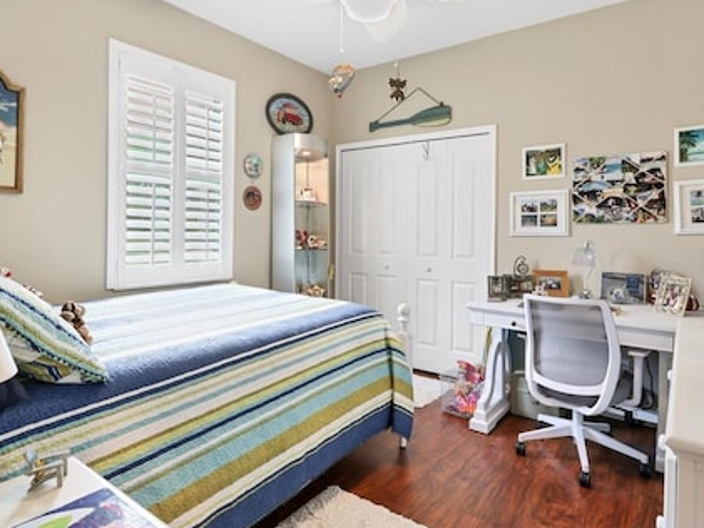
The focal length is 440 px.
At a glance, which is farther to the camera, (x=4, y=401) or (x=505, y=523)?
(x=505, y=523)

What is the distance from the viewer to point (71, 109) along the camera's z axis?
2450 millimetres

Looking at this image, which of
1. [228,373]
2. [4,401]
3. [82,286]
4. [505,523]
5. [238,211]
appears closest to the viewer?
[4,401]

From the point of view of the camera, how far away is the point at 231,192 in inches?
134

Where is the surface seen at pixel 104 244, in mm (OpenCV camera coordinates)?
(-1536, -128, 2687)

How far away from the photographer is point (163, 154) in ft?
9.61

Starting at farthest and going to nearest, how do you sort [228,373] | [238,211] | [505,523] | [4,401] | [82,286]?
[238,211], [82,286], [505,523], [228,373], [4,401]

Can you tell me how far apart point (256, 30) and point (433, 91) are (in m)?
1.53

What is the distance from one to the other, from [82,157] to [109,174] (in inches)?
6.8

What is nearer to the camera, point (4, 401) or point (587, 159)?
point (4, 401)

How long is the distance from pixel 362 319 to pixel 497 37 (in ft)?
8.22

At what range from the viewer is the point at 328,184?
13.9 feet

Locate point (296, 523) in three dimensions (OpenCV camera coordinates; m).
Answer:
(-0.23, 1.05, 1.88)

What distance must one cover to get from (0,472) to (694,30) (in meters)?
3.82

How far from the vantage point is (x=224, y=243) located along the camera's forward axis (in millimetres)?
3397

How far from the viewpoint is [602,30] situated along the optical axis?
114 inches

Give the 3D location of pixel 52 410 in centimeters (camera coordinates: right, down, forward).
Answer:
(-79, 38, 118)

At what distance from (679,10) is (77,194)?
12.6 ft

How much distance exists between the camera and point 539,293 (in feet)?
10.0

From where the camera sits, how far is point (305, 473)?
73.8 inches

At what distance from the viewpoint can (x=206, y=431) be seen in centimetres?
150

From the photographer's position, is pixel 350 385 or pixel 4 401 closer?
pixel 4 401

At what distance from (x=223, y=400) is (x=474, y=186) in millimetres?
2657
